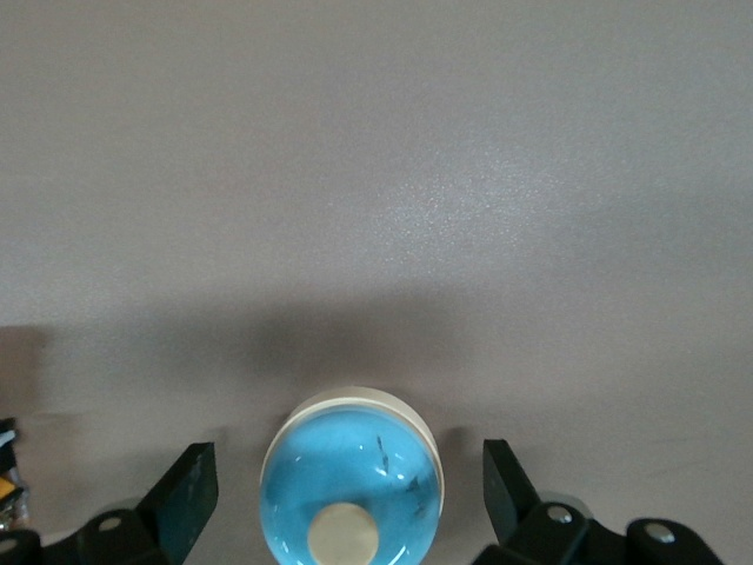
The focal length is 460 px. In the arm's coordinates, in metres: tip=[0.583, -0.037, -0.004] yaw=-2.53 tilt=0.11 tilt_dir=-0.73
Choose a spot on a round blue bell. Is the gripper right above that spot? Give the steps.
Round blue bell: at (353, 484)
Where the gripper would land: (348, 450)
Error right in the picture: about 0.004 m
Error up in the picture: about 0.002 m
Picture right, in the arm's axes = (cos(yaw), sin(yaw)) = (cos(-2.53), sin(-2.53)) = (-0.819, -0.574)
Picture up, in the arm's axes = (-sin(yaw), cos(yaw)) = (0.574, -0.819)
Move = error right * picture right + error up * picture up = 0.004 * (-0.819, -0.574) + 0.002 * (0.574, -0.819) = (-0.002, -0.004) m
Target = tip + move = (0.583, -0.037) + (-0.002, -0.004) = (0.581, -0.041) m
Length of the move = sqrt((-0.002)^2 + (-0.004)^2) = 0.004 m
Lined up (within 0.02 m)? 0.004 < 0.02, so yes
